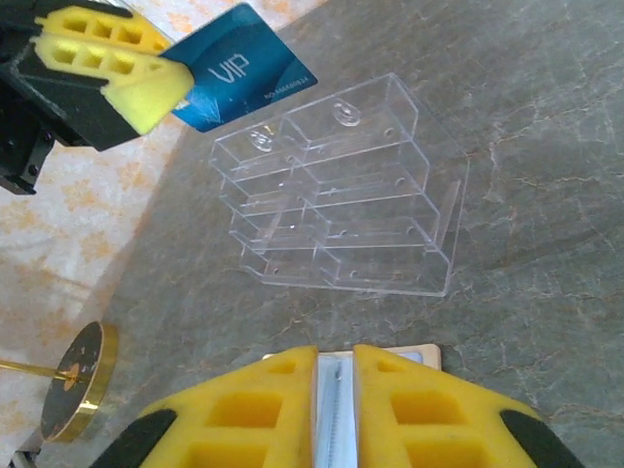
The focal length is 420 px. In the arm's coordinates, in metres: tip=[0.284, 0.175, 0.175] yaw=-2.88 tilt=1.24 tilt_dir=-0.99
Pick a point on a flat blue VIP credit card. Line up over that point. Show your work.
Flat blue VIP credit card: pixel (240, 67)
Going straight down, the gripper lands at: (571, 448)
Error right in the image ≈ -0.048 m
Error up in the image ≈ 0.145 m
Image right, in the arm's axes = (cos(yaw), sin(yaw)) = (cos(-2.88), sin(-2.88)) = (-0.966, -0.259)
Image up, in the arm's axes = (-sin(yaw), cos(yaw)) = (0.259, -0.966)
Move = error right · image right + error up · image up = -0.048 · (-0.966, -0.259) + 0.145 · (0.259, -0.966) = (0.084, -0.128) m
New position = tip + move = (0.284, 0.175) + (0.084, -0.128) = (0.368, 0.047) m
Length of the move = √(0.084² + (-0.128)²) = 0.153 m
Lined up already (within 0.02 m)? 0.153 ≥ 0.02, so no
